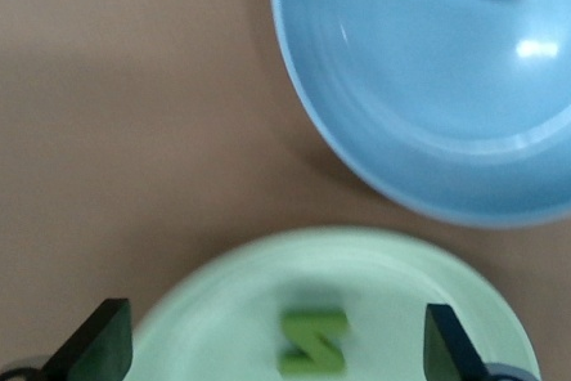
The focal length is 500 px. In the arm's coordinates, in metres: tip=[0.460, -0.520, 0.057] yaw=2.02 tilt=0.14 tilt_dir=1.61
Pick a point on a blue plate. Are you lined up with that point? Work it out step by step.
Blue plate: at (490, 101)
Spot straight below the gripper: (270, 259)
Gap right in the image ≈ 0.102 m
Gap up in the image ≈ 0.067 m
Image right, in the arm's axes = (cos(yaw), sin(yaw)) = (cos(2.02), sin(2.02)) = (-0.434, 0.901)
Image up, in the arm's axes = (-sin(yaw), cos(yaw)) = (-0.901, -0.434)
Move = gap right · image right + gap up · image up = 0.102 · (-0.434, 0.901) + 0.067 · (-0.901, -0.434) = (-0.105, 0.063) m
New position = tip + move = (0.460, -0.520) + (-0.105, 0.063) = (0.355, -0.457) m
Distance to move = √((-0.105)² + 0.063²) = 0.122 m
Lined up (within 0.02 m)? 0.122 ≥ 0.02, so no
